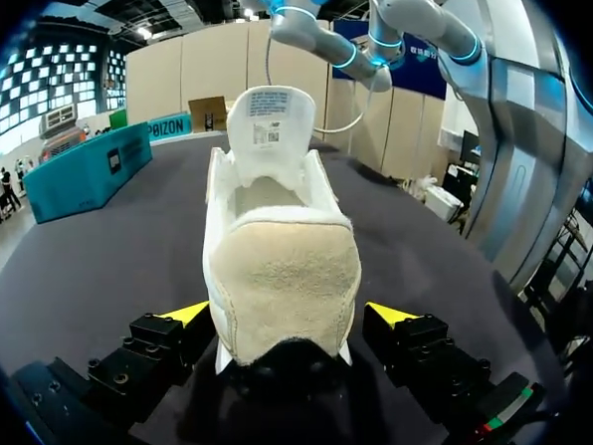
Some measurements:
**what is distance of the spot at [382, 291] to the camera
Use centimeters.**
19

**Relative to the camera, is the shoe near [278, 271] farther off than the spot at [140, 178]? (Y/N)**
N.

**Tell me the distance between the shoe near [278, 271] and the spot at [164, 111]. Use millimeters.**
2664

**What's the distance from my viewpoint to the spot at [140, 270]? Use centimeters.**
18

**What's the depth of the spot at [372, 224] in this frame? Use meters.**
0.29

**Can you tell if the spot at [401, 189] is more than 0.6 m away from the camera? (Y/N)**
N.

